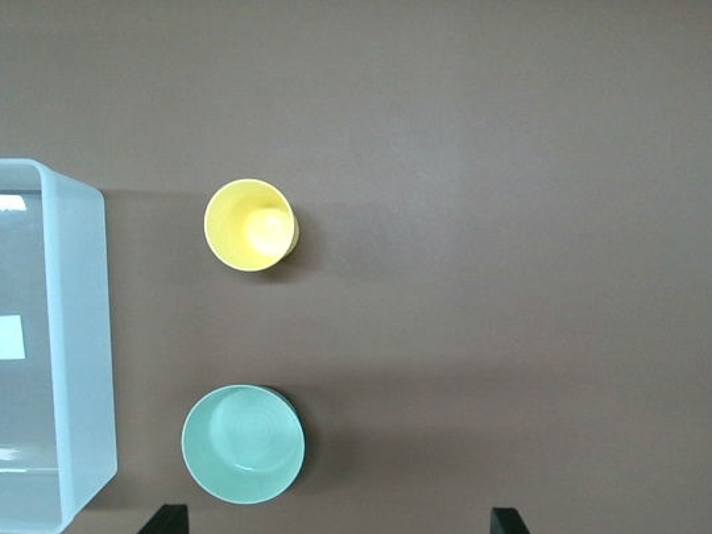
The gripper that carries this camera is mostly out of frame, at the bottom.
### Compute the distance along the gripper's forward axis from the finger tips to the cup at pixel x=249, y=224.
Something like 35.0 centimetres.

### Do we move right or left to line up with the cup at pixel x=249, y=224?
That's left.

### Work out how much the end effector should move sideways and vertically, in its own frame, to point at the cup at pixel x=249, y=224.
Go 11.3 centimetres left and 12.8 centimetres up.

